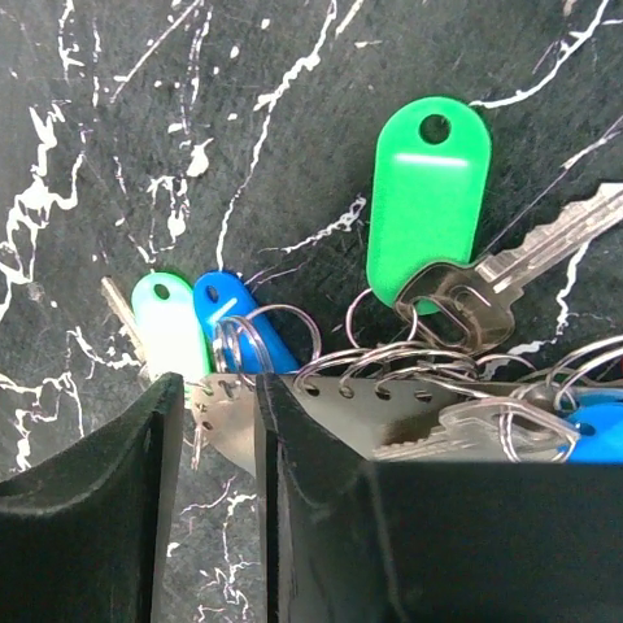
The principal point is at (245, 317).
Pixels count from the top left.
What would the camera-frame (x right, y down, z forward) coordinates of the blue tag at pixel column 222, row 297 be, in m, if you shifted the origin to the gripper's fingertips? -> (0.001, -0.023, 0.017)
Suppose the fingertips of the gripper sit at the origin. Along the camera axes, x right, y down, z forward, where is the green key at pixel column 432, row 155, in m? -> (0.046, -0.050, -0.036)
